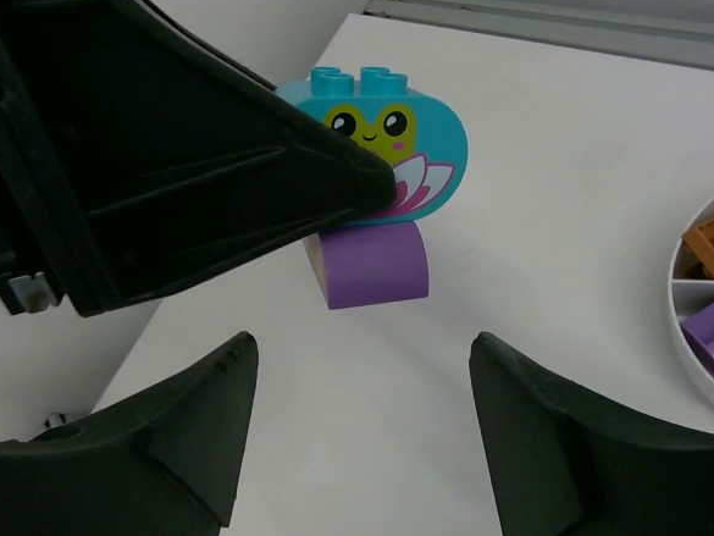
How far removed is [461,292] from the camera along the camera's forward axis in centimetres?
41.9

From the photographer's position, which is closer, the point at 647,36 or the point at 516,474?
the point at 516,474

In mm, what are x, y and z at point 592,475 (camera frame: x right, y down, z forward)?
(34, 30, 69)

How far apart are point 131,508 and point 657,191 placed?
1.328ft

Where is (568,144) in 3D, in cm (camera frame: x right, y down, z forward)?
(18.5, -10.8, 41.4)

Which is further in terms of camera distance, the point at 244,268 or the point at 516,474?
the point at 244,268

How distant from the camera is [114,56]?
0.10 meters

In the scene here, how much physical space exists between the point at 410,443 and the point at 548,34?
42.3 centimetres

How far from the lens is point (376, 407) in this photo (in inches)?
16.69

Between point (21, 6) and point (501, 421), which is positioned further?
point (501, 421)

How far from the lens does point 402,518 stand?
378 millimetres

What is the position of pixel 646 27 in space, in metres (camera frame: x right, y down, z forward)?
(0.267, -0.222, 0.433)

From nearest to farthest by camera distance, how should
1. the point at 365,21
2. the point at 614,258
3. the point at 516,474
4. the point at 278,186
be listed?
the point at 516,474
the point at 278,186
the point at 614,258
the point at 365,21

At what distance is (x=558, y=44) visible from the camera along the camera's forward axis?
474 millimetres

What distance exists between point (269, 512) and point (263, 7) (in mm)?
617

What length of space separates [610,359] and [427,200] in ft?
0.86

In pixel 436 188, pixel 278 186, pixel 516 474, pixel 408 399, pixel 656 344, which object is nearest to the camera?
pixel 516 474

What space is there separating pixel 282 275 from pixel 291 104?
1.418ft

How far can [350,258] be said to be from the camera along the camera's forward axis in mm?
143

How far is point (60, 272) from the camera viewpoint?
10.4 centimetres

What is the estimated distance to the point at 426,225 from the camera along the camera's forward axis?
463mm

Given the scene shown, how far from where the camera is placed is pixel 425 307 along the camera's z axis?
1.421 ft

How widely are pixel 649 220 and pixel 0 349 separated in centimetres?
73.9
